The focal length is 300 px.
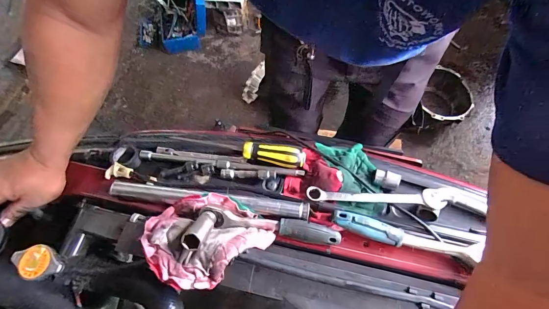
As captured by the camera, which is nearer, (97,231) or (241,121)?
(97,231)

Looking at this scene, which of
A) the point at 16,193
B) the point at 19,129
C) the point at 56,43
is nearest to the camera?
the point at 56,43

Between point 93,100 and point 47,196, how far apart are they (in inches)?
6.72

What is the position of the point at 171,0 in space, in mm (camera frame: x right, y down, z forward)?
(-693, -1041, 2001)

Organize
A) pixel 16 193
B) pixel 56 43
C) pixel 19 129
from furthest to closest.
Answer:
1. pixel 19 129
2. pixel 16 193
3. pixel 56 43

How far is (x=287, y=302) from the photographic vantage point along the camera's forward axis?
1.221 ft

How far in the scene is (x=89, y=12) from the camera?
33.7cm

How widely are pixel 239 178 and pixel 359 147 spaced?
0.700 feet

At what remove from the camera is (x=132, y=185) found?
45.7cm

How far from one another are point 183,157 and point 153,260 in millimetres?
203

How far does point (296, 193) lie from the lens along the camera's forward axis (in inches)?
18.80

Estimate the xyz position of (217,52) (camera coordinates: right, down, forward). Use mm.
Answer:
(-382, -689, 1999)

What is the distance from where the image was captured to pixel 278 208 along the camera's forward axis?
0.43 metres

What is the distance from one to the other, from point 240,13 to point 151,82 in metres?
0.75

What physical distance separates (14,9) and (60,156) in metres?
2.49

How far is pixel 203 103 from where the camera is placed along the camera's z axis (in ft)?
6.17

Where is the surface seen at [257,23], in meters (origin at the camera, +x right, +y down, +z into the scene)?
(-0.115, -0.893, 2.020)

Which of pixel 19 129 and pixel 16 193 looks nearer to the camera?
pixel 16 193

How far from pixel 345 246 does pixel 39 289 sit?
41.1cm

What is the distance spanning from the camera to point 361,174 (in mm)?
493

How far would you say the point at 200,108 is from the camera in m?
1.86

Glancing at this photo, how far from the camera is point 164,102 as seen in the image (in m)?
1.83

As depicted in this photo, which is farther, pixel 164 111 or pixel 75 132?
pixel 164 111
